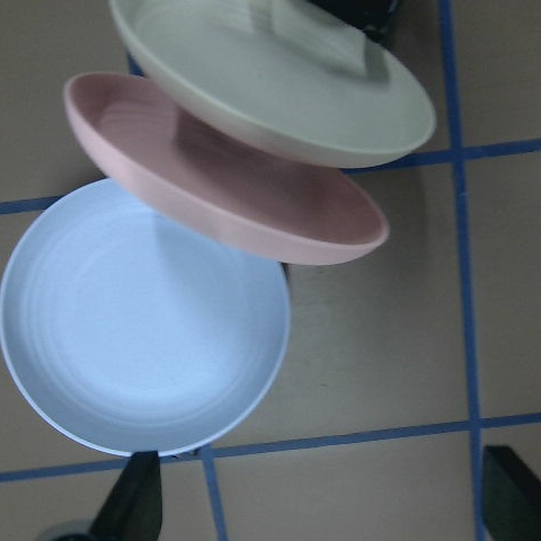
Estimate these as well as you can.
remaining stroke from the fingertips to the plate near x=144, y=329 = 258 millimetres
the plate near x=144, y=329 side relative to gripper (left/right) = left
